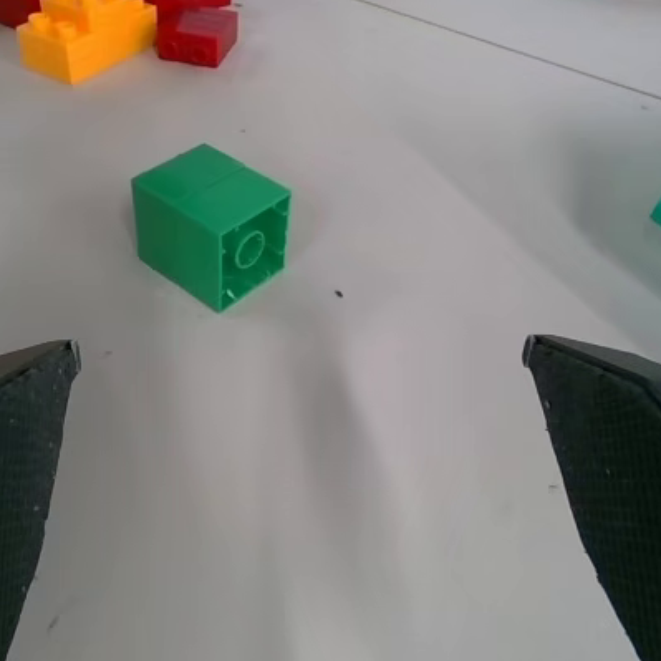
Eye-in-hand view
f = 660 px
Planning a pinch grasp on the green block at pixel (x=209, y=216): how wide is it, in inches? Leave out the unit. 2.1
